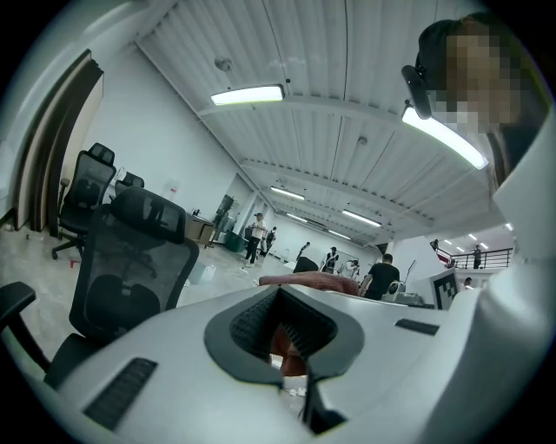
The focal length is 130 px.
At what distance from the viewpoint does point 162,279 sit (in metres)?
0.43

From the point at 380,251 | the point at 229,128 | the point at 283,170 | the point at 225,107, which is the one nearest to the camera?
the point at 225,107

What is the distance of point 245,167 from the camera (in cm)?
421.2

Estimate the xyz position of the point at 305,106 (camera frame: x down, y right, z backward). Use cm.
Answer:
(-152.4, 35.4, -137.4)

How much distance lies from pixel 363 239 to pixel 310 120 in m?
4.56

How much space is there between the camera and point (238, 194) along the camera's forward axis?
15.516ft

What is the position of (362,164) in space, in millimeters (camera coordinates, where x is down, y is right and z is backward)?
(-1102, 1606, -2135)

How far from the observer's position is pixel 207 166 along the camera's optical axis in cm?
307.3

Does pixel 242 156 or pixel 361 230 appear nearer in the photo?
pixel 242 156

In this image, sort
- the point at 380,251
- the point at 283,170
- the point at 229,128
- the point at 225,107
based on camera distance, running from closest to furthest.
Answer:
the point at 225,107
the point at 229,128
the point at 283,170
the point at 380,251

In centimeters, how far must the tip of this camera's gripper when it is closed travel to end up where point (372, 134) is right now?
237.0

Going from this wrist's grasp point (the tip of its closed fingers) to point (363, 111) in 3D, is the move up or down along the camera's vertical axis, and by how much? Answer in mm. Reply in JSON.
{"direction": "up", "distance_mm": 1380}

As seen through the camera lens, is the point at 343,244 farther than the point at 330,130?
Yes

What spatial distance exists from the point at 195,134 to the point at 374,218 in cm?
547.7

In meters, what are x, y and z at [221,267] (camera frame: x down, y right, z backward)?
(1.047, -1.308, -2.779)

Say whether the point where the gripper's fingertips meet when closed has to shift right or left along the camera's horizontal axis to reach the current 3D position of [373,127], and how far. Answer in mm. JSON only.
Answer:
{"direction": "right", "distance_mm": 1328}

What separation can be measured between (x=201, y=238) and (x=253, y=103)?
3.31 meters

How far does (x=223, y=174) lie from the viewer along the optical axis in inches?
146.68

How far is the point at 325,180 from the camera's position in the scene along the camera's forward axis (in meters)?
3.14

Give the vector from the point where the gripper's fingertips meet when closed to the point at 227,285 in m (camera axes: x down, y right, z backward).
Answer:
(1.096, -0.925, -2.026)

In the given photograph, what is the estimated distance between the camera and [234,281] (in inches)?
95.68

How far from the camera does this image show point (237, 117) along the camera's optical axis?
7.334 feet

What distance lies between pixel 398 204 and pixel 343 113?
8.816 feet

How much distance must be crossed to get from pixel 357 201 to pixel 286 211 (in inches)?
104.47

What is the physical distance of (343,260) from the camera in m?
4.66

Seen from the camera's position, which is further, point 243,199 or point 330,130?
point 243,199

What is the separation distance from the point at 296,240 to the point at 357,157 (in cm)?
365.3
